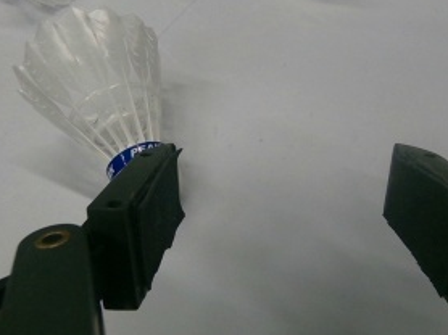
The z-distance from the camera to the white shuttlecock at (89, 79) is 13 centimetres.
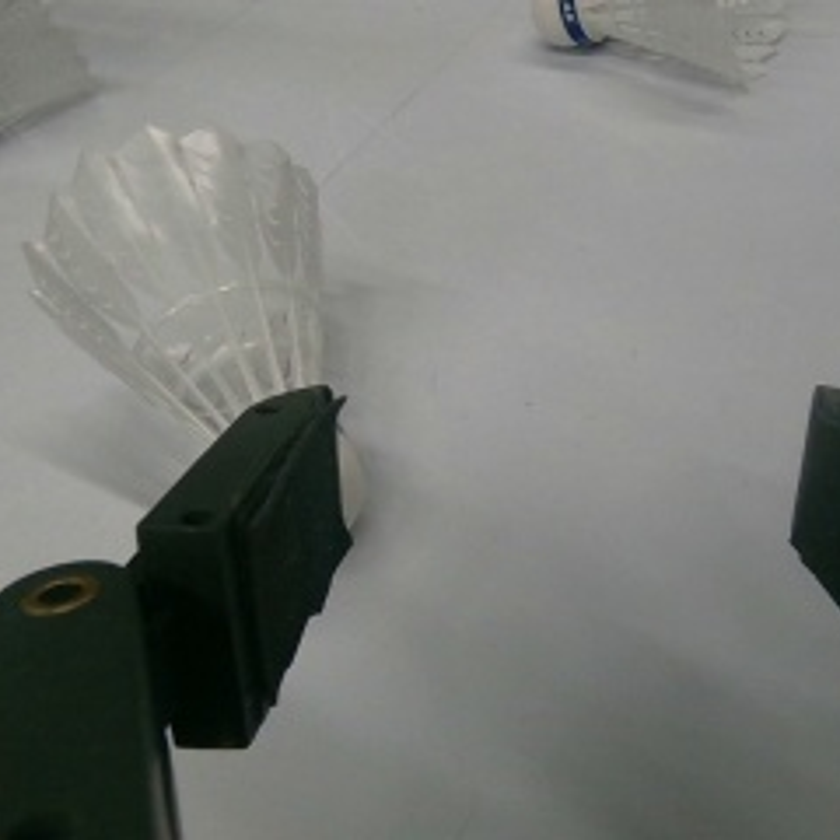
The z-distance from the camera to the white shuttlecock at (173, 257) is 14 centimetres.
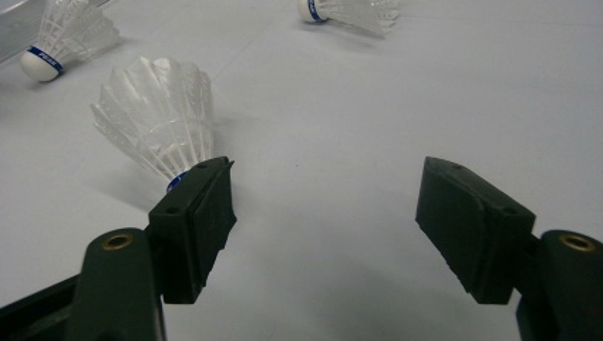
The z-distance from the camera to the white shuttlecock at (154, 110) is 14 centimetres.
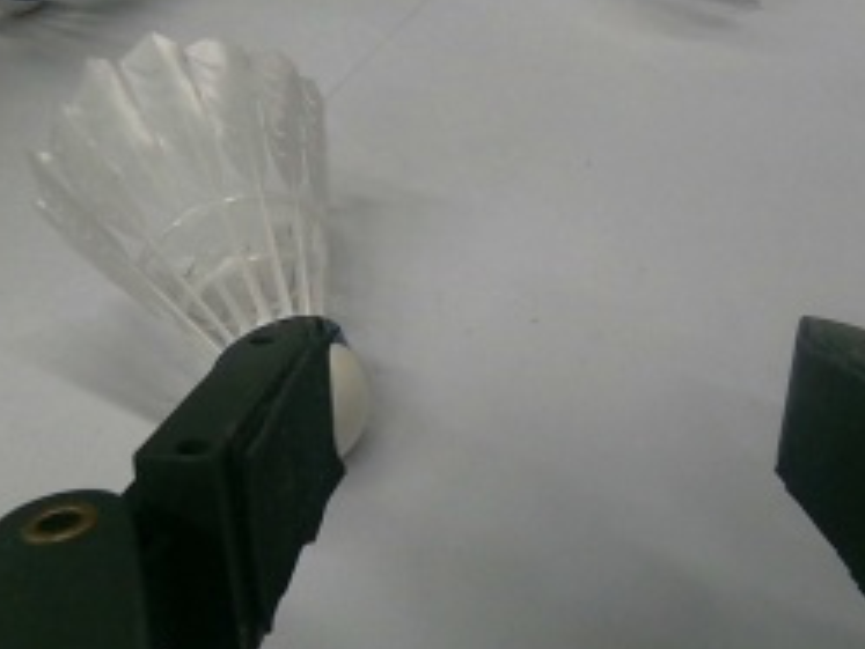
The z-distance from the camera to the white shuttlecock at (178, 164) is 14 centimetres.
